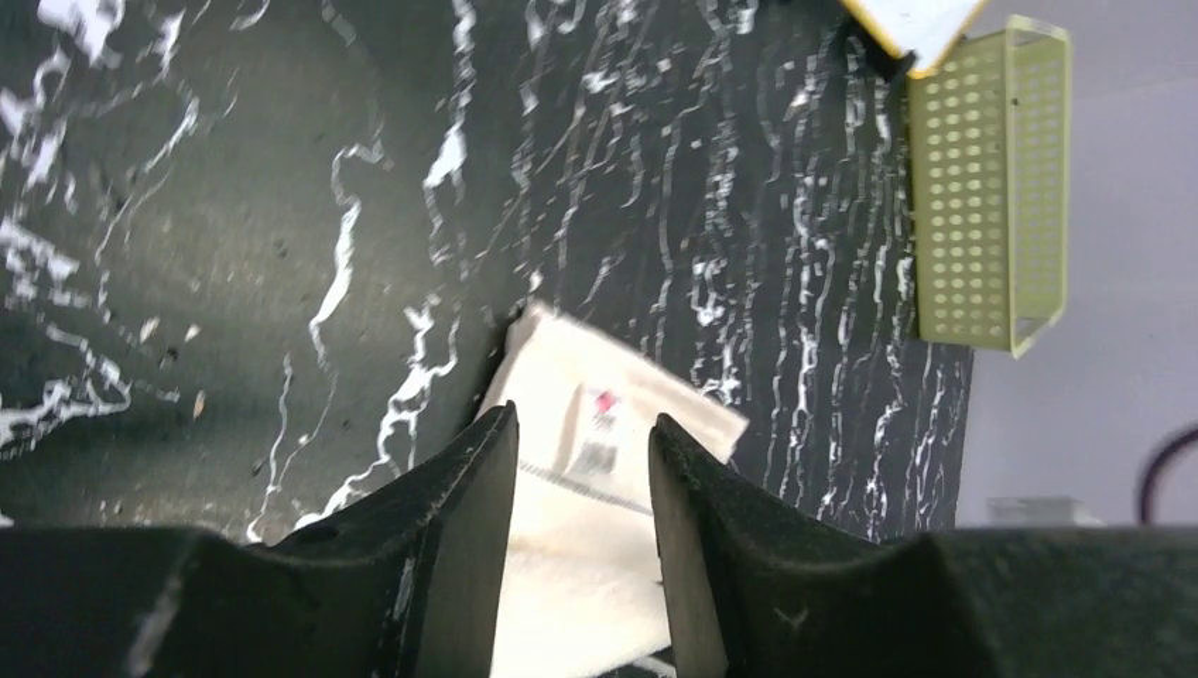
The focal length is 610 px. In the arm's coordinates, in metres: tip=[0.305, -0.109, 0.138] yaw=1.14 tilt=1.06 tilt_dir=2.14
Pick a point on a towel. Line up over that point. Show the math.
Towel: pixel (592, 554)
Where the gripper would land: (367, 381)
Offset right in the image ≈ 0.103 m
Offset up in the image ≈ -0.092 m
Image right, in the arm's axes = (cos(yaw), sin(yaw)) = (cos(1.14), sin(1.14)) = (0.418, 0.909)
Image up, in the arm's axes = (-sin(yaw), cos(yaw)) = (-0.909, 0.418)
Move = offset right * image right + offset up * image up = 0.103 * (0.418, 0.909) + (-0.092) * (-0.909, 0.418) = (0.127, 0.055) m
Goal = tip + move = (0.305, -0.109) + (0.127, 0.055) = (0.432, -0.054) m
Distance to move = sqrt(0.127^2 + 0.055^2) = 0.138 m
Already lined up (within 0.02 m)? 0.138 >= 0.02, so no
